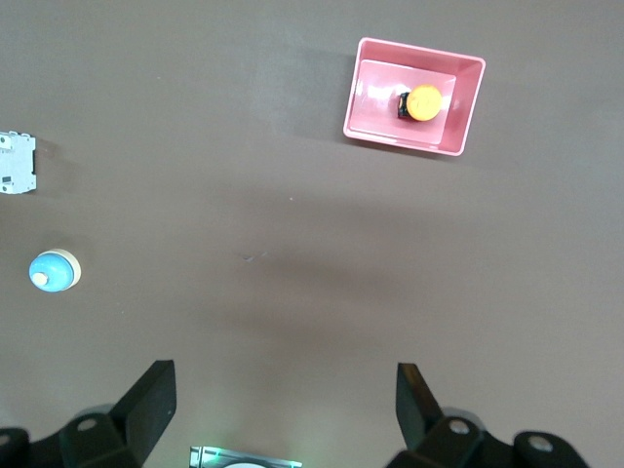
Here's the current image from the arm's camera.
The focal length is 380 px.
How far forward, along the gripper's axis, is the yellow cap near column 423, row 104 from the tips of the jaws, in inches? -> Roughly 11 inches ahead of the tips.
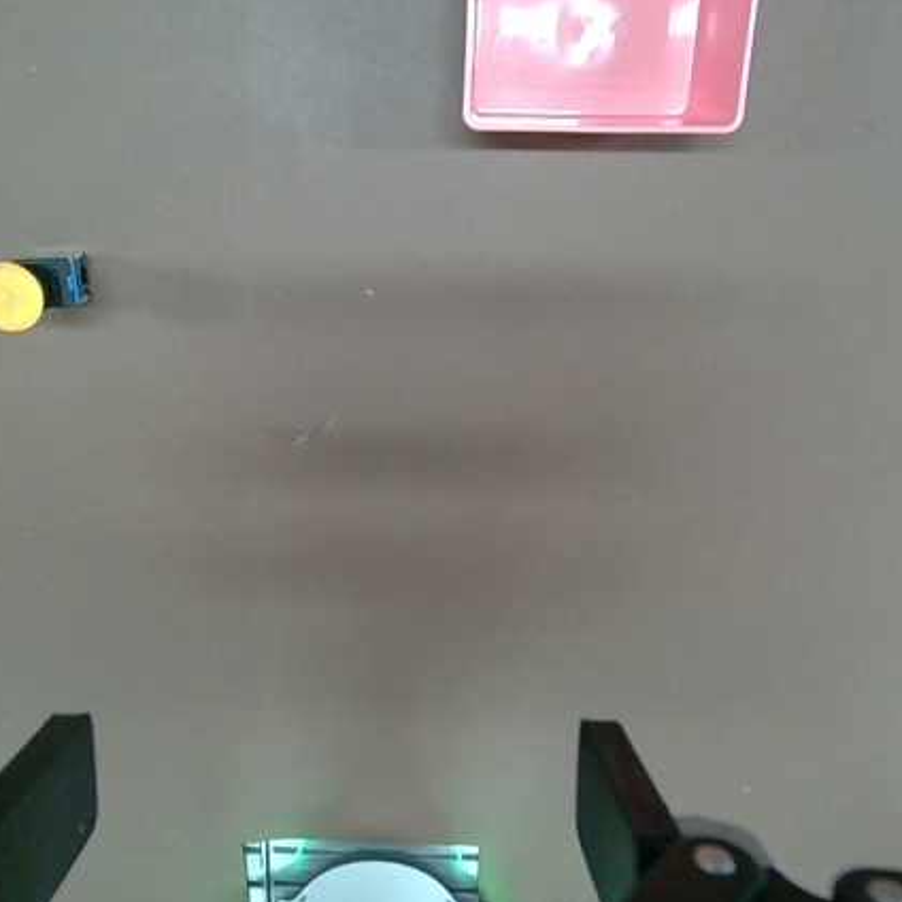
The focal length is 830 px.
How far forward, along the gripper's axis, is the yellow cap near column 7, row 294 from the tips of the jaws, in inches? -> Roughly 12 inches ahead of the tips.
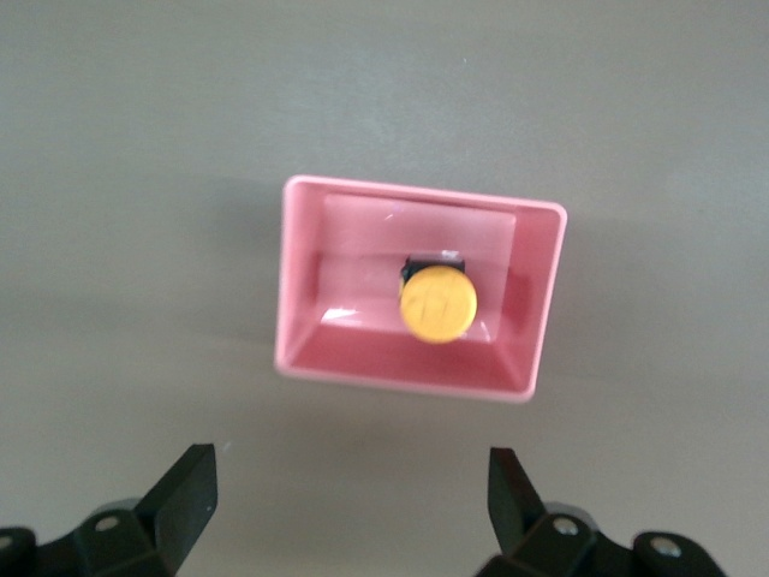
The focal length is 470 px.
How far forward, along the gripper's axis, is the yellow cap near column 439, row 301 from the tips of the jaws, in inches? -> Roughly 3 inches ahead of the tips.
